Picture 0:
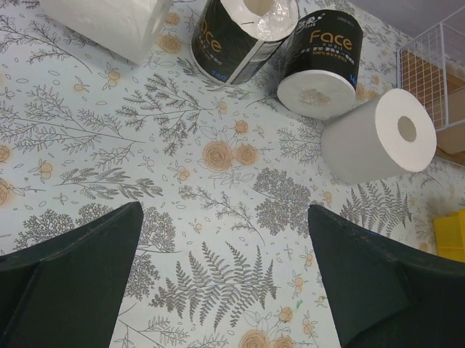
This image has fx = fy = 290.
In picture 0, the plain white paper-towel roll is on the right.
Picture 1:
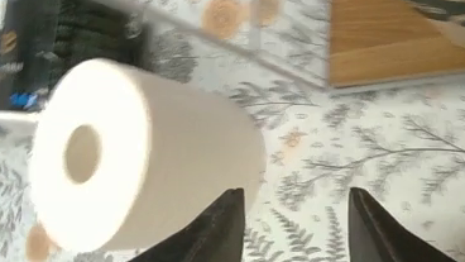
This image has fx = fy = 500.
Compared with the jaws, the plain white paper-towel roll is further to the left in the image.
